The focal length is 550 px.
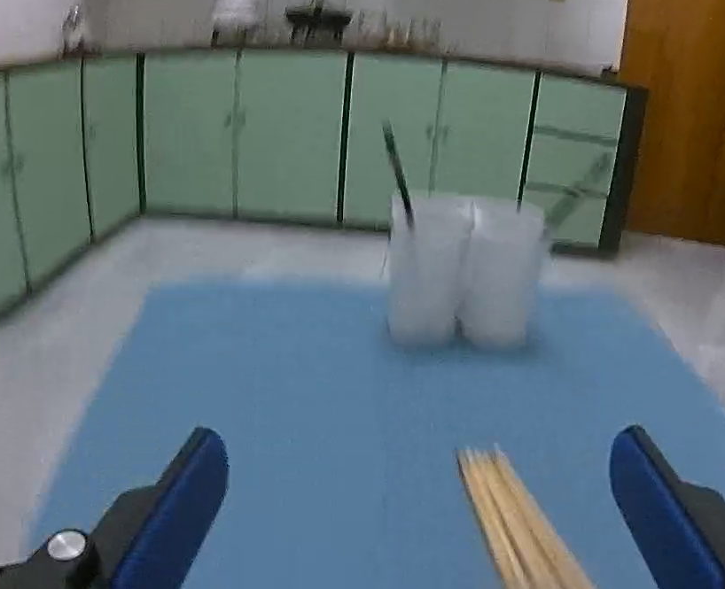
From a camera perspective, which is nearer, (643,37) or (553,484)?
(553,484)

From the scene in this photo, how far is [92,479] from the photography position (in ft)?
1.110

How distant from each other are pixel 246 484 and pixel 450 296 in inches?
10.52

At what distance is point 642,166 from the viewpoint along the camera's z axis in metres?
2.537

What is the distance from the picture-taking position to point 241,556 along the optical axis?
296mm

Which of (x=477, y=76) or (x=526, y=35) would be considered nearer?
(x=477, y=76)

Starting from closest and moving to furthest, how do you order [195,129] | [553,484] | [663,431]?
[553,484] < [663,431] < [195,129]

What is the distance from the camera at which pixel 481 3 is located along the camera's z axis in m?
2.317

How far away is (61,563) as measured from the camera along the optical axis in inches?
2.60

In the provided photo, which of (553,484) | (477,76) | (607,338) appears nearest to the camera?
(553,484)

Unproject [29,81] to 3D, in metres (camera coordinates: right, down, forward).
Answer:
(-1.100, -0.680, 1.431)

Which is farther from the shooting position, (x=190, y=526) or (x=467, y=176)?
(x=467, y=176)

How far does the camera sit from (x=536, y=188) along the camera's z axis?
7.001ft

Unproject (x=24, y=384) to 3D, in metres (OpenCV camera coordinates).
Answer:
(-0.892, 0.232, 1.215)

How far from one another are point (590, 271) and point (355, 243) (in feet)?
3.207

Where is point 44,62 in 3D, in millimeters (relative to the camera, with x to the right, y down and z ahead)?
(-1090, -767, 1487)

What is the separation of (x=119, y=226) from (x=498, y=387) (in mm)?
2234

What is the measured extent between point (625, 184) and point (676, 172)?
759 mm

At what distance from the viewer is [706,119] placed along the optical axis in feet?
7.781

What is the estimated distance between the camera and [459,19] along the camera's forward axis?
2363 millimetres

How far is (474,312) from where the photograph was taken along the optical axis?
20.90 inches

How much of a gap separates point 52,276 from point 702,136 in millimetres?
3124

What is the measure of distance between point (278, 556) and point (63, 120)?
1.884 metres
